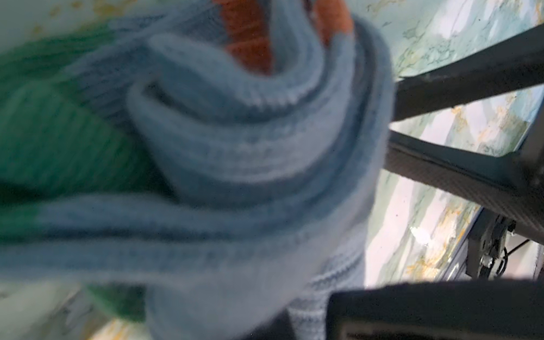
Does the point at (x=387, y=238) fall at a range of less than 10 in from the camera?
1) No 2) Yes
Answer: 2
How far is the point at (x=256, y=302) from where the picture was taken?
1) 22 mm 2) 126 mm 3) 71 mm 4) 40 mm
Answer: 3
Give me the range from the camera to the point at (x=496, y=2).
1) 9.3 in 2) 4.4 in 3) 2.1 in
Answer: 1
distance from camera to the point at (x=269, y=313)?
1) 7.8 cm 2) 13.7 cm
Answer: 1
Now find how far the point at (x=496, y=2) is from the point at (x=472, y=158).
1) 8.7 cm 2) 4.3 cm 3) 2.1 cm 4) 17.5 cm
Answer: 4
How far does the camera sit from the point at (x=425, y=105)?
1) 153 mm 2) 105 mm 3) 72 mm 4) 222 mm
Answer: 2
